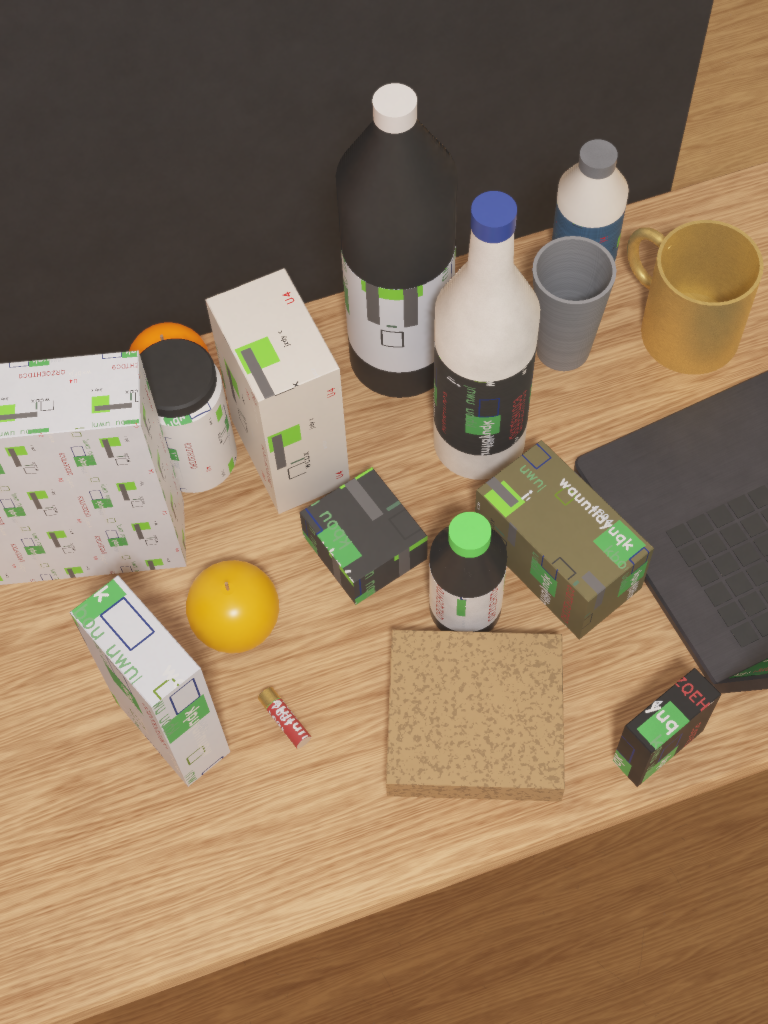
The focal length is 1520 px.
Give me the range from the camera to the cup @ (571, 280). In centimeters, please.
Answer:
125.6 cm
Can you tell how far the box @ (281, 389) is from the camera in centimeters?
Answer:
108.1 cm
What's the depth to the jar @ (191, 412) in centimeters?
Answer:
113.7 cm
Please tell me the depth of point (759, 646) as seen from the camera. In centimeters, please.
Answer:
115.8 cm
Tell which is farther away: the bottle @ (395, 244) or point (710, 288).
Answer:
Point (710, 288)
Which is further off, point (384, 903) or point (180, 1009)?
Answer:
Point (180, 1009)
what is distance of point (536, 557) to the camera
In centimeters, please.
Answer:
114.2 cm
